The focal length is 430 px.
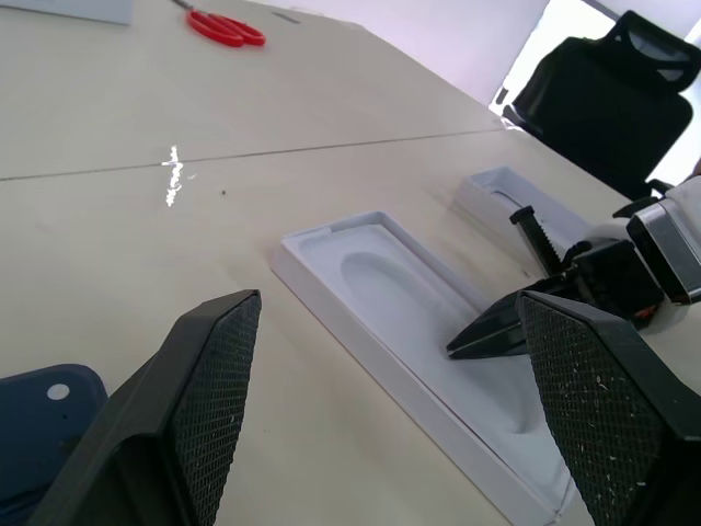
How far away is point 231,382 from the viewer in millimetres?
82

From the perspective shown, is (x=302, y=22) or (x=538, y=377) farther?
(x=302, y=22)

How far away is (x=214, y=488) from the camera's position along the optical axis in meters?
0.07

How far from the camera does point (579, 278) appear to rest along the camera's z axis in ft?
0.72

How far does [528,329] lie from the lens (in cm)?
10.1

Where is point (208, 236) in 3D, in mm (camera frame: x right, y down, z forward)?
(-80, -17, 242)

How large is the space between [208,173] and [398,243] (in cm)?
13.5

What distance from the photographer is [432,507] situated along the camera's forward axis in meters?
0.17

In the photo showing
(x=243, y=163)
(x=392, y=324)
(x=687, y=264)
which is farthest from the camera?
(x=243, y=163)

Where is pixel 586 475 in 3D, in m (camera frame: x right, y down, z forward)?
(0.041, 0.037, 0.075)

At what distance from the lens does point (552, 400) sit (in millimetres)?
87

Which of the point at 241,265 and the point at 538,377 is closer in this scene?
the point at 538,377

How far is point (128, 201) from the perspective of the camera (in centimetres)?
24.1

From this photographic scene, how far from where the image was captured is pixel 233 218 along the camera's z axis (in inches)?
10.30

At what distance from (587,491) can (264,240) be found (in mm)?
212

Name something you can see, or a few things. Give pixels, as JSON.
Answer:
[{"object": "black chair", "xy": [613, 77]}]

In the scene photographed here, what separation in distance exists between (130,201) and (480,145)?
0.47 metres

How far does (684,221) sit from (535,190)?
285mm
